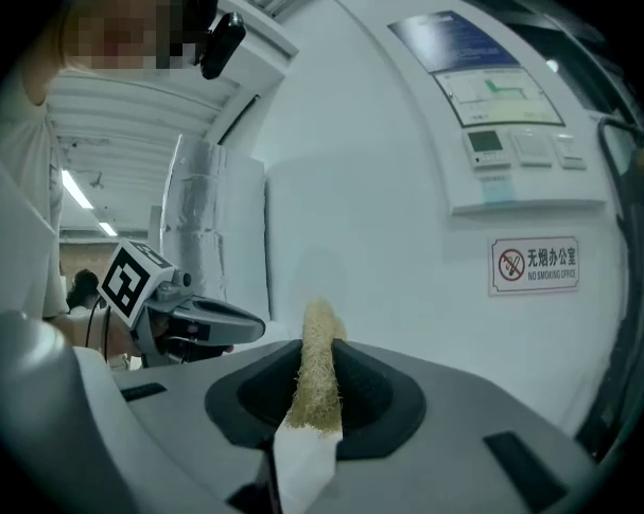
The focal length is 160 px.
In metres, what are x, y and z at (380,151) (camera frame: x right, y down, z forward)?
(0.157, -0.286, 0.376)

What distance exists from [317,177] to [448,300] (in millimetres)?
499

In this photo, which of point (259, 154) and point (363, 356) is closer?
point (363, 356)

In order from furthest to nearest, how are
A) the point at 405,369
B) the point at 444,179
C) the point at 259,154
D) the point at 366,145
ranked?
the point at 259,154, the point at 366,145, the point at 444,179, the point at 405,369

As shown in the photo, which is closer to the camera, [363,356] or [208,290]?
[363,356]

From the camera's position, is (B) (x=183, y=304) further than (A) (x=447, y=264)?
No

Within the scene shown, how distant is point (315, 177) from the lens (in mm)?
498

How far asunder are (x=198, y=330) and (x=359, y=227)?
0.395 meters

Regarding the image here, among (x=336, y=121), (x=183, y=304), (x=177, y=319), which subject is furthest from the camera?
(x=336, y=121)

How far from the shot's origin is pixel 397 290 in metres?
0.359

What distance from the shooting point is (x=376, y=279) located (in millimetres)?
390

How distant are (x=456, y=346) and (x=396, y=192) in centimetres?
38.7

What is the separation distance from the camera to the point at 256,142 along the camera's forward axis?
28.64 inches

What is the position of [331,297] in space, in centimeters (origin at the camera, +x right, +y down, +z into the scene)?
(2.8, 11.8, 46.1)

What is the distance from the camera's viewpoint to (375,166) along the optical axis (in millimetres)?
388

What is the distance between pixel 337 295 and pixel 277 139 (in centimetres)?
71.1

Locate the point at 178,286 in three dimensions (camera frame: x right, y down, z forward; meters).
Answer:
(-0.174, 0.035, 0.154)

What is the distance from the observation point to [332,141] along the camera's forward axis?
0.460m

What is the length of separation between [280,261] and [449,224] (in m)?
0.522

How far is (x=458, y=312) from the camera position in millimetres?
275

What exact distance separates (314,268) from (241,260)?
259 millimetres

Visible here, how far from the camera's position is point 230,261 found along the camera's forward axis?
48.8 cm

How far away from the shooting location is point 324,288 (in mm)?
476
